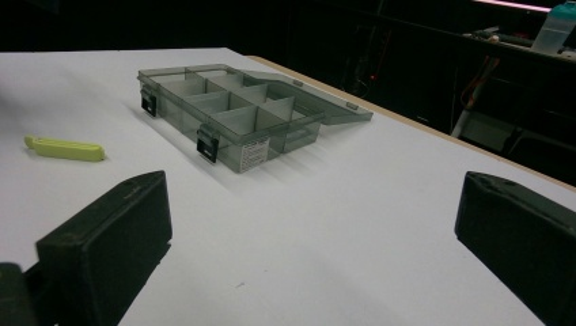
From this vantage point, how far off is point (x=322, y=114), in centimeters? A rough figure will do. Looks like 33 cm.
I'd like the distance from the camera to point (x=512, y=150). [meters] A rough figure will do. Depth: 1.01 m.
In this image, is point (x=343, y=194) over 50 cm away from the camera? No
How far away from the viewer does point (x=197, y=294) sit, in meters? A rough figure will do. The depth is 0.17 m.
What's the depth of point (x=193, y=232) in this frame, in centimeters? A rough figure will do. The camera is 21 cm from point (x=193, y=232).
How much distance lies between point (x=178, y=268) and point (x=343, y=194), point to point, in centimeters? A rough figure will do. Straight line: 15 cm.
